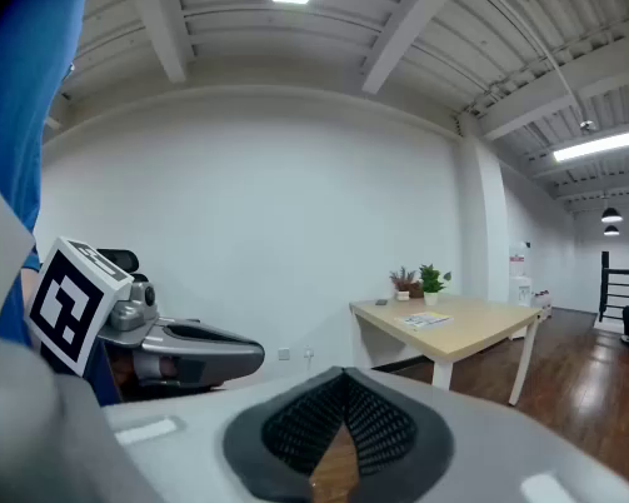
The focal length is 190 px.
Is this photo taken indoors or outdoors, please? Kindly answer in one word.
Indoors
Is the spot near column 425, row 319 in front of the point at column 508, row 358, as seen from the camera?
yep
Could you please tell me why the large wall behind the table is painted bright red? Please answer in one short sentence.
The wall is actually white, not bright red.
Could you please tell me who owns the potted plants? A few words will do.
Can't tell from the photo.
